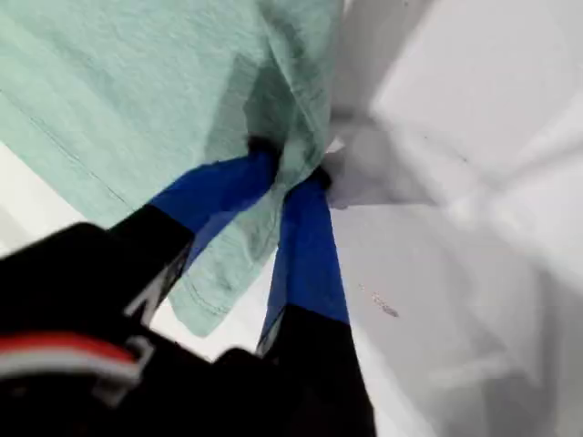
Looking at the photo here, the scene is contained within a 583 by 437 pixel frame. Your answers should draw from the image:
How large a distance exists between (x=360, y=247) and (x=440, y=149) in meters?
0.049

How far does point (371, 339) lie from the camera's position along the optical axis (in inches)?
7.43

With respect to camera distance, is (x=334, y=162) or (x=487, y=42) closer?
(x=487, y=42)

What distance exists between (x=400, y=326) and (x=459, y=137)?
0.263 feet

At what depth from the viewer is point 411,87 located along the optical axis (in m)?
0.136

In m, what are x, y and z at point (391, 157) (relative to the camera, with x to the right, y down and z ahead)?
(0.034, -0.021, 0.149)

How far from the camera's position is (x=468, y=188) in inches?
5.58

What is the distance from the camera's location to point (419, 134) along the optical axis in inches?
5.55

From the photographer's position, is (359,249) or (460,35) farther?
(359,249)

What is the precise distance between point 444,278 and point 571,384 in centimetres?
5.6

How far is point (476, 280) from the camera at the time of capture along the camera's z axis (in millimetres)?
155

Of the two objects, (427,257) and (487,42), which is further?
(427,257)

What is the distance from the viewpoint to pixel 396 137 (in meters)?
0.145

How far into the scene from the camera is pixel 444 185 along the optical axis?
0.145m

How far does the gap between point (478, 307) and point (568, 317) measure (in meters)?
0.027

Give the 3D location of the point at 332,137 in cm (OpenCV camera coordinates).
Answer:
(1.5, -2.8, 15.5)

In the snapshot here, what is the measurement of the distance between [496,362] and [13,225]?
29.7 centimetres

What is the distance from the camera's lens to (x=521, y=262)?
14.5 cm

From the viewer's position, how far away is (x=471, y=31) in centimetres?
12.2

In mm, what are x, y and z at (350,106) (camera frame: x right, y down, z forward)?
(20, -37, 147)

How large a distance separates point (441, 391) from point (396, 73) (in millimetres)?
128
